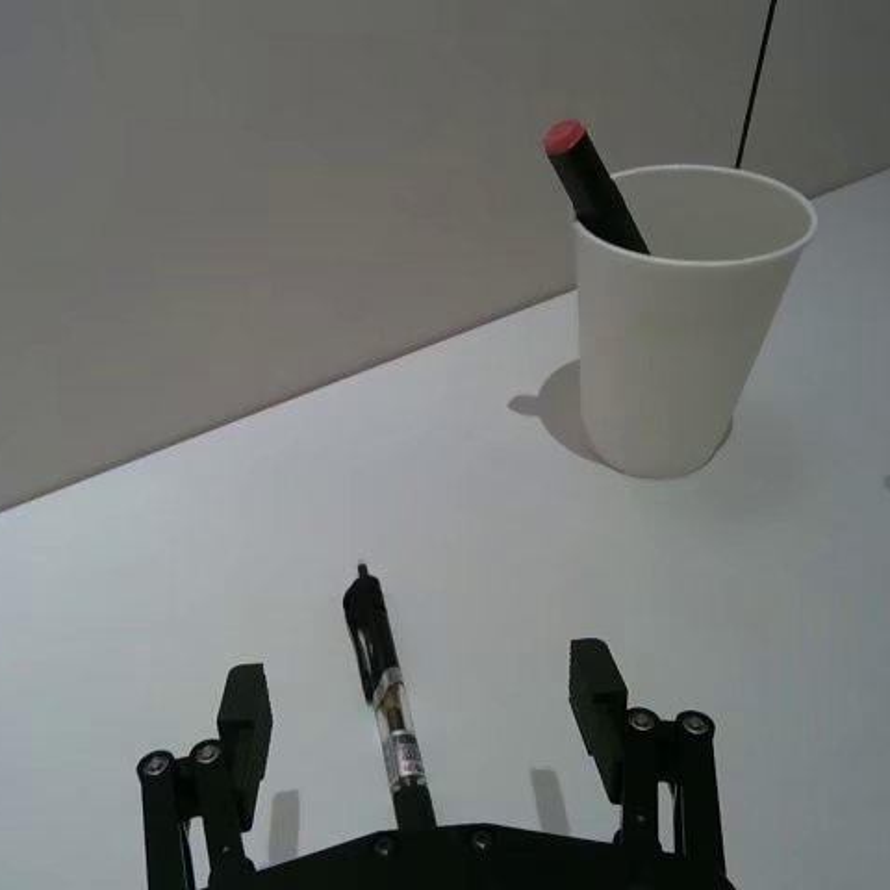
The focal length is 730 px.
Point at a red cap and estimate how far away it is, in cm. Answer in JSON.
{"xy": [566, 134], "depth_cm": 25.2}
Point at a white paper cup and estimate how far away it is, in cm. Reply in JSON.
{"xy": [673, 319], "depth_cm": 26.2}
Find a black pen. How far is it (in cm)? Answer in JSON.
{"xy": [364, 607], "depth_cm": 27.5}
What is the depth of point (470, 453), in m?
0.354
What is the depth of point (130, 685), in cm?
27.4
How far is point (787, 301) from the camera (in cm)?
42.3
